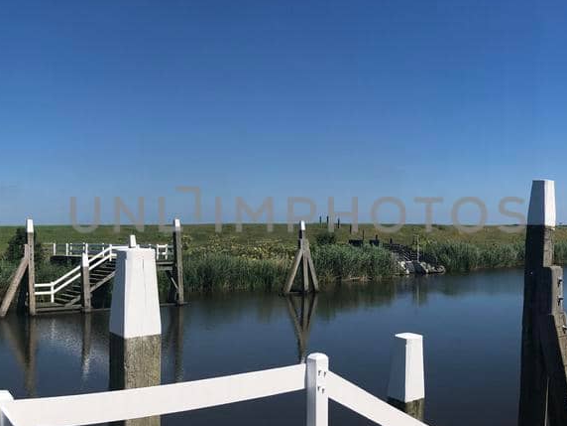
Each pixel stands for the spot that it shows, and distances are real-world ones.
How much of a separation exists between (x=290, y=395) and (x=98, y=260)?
49.3ft

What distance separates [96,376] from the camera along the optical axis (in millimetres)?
14419

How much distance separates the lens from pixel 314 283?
2807 cm

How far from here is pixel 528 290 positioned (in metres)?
6.74

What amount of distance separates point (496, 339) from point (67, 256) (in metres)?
18.8

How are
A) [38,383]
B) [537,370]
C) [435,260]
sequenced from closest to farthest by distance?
[537,370], [38,383], [435,260]

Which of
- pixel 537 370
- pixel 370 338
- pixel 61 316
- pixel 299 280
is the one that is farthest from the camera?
pixel 299 280

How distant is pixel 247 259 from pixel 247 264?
1.12 meters

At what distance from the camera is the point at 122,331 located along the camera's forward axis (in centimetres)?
495

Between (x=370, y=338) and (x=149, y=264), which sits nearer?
(x=149, y=264)

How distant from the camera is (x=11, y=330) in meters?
19.4

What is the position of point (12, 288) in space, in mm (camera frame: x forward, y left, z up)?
(21564, 8522, -2394)

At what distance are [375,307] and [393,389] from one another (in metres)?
19.8

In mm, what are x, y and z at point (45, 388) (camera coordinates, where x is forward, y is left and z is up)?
(13196, 4585, -3397)

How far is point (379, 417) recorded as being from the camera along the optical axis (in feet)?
13.4

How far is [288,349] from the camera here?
17.1m

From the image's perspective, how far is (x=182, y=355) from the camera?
54.2 feet

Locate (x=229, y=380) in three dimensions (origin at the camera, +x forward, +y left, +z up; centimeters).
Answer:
(369, 29, -91)

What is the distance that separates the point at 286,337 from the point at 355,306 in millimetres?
6684

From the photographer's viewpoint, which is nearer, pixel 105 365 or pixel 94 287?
pixel 105 365

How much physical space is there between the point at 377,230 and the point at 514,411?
49.4 meters

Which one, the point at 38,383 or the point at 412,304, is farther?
the point at 412,304

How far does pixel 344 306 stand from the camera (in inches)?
979
